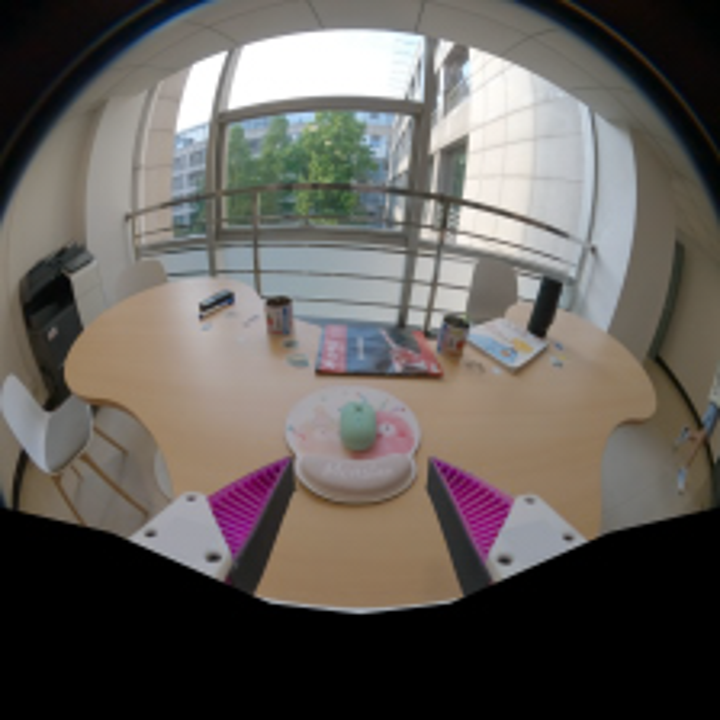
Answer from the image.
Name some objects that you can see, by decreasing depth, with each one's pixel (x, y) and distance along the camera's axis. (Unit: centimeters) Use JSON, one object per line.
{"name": "white chair", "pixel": [493, 287], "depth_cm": 149.7}
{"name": "white chair", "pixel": [136, 278], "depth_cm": 117.5}
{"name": "black cylinder", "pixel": [551, 290], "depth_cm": 74.8}
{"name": "white book", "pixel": [509, 345], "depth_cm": 73.8}
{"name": "tin can", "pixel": [278, 306], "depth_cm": 67.0}
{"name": "red and black magazine", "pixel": [345, 348], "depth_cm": 66.6}
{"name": "tin can", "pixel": [454, 329], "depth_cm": 64.1}
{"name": "green apple-shaped object", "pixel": [358, 422], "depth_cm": 42.8}

